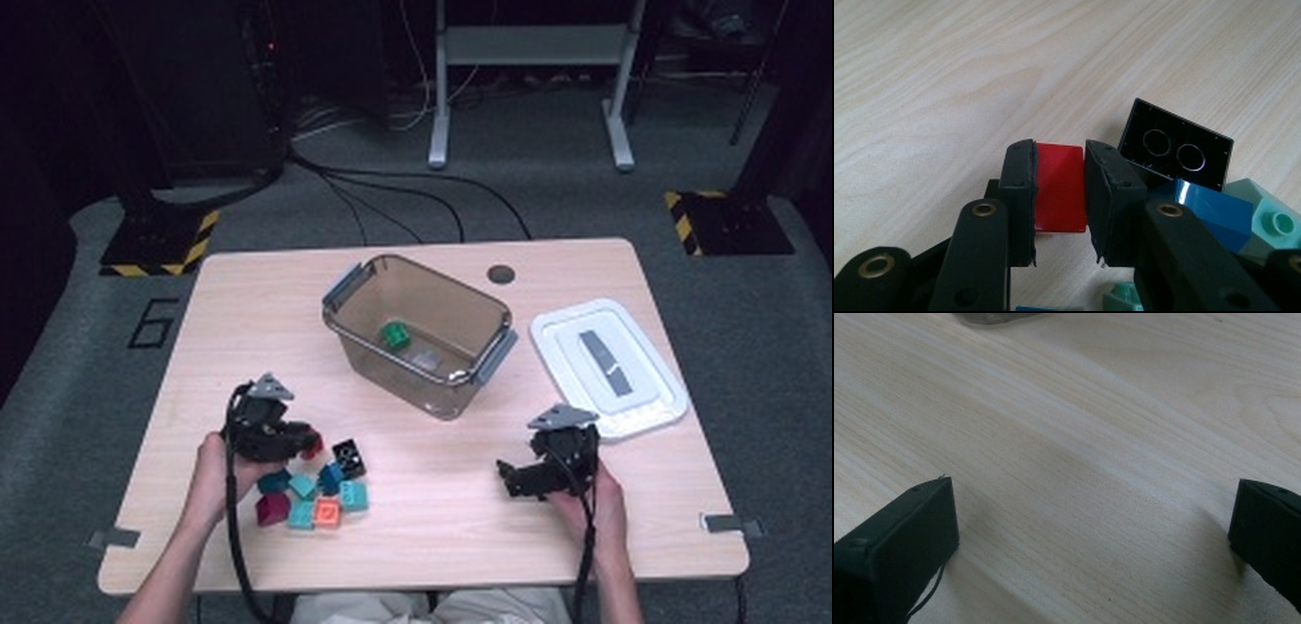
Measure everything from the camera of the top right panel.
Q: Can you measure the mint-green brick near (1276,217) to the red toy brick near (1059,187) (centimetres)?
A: 8.5
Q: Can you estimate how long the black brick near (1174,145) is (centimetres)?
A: 4.8
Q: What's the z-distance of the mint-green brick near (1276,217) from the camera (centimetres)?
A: 11.1
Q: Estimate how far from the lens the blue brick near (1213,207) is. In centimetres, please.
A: 11.0
